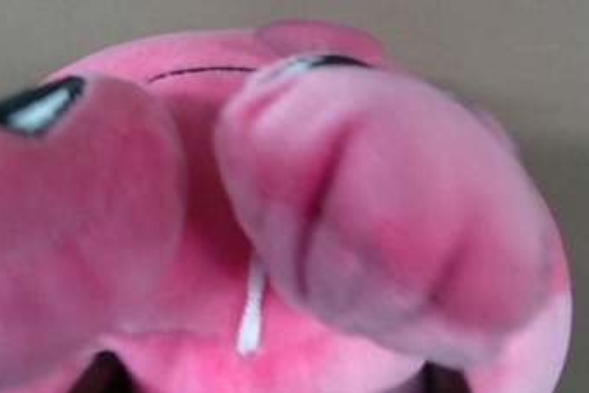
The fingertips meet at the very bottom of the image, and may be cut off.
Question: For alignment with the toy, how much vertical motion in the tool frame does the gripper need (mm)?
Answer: Up by 55 millimeters

